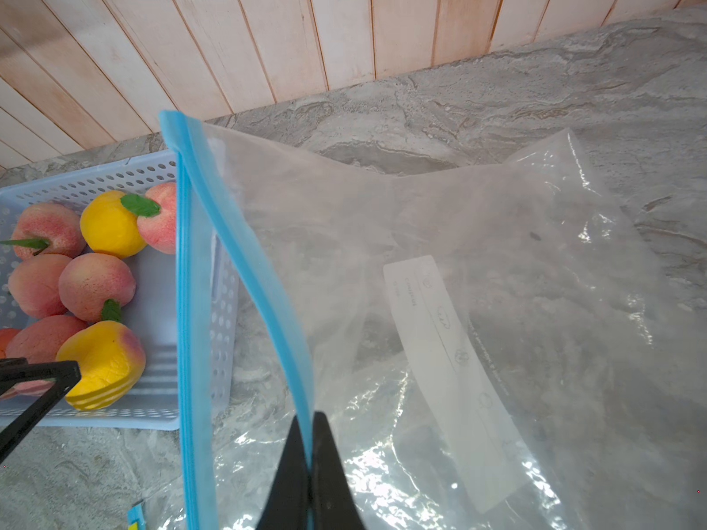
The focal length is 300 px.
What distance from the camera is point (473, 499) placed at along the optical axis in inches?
9.50

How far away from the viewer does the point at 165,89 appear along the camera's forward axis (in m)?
0.39

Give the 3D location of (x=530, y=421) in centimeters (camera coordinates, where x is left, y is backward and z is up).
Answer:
(-13.5, -25.6, -11.4)

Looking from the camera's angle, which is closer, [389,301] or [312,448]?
[312,448]

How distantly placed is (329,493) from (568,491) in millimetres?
257

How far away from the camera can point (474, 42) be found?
0.38 metres

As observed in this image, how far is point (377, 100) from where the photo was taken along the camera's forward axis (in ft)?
1.31

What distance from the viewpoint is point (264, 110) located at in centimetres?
42.7

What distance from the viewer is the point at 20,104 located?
37.7 cm

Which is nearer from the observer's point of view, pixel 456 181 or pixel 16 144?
pixel 456 181

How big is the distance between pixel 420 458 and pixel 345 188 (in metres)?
0.26

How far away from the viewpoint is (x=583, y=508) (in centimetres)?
23.5

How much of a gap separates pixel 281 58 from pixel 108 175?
0.26 metres

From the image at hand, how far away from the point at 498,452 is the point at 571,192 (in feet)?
0.76

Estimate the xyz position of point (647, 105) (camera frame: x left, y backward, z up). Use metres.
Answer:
(-0.290, -0.342, 0.150)

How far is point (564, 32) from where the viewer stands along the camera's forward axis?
0.38 meters

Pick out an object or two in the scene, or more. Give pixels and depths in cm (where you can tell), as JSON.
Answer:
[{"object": "crinkly clear zip-top bag", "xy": [501, 275]}, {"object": "raised bag", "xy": [410, 230], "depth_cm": 32.5}]

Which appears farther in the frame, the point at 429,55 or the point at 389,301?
the point at 429,55
